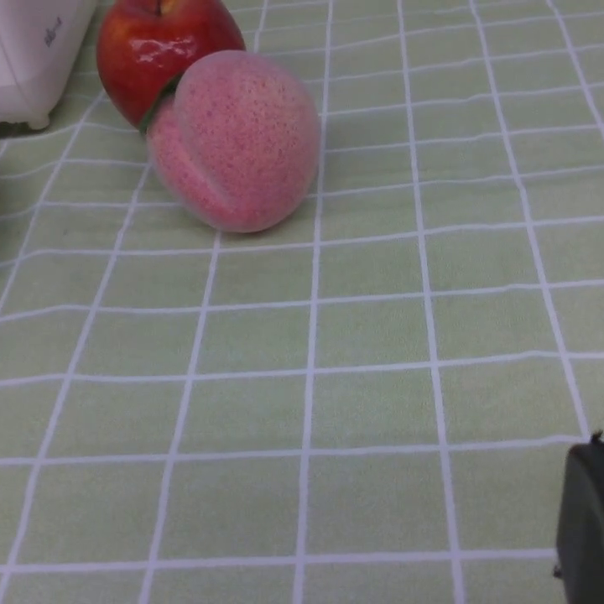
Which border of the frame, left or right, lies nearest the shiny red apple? left
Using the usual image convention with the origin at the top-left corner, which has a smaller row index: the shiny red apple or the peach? the shiny red apple
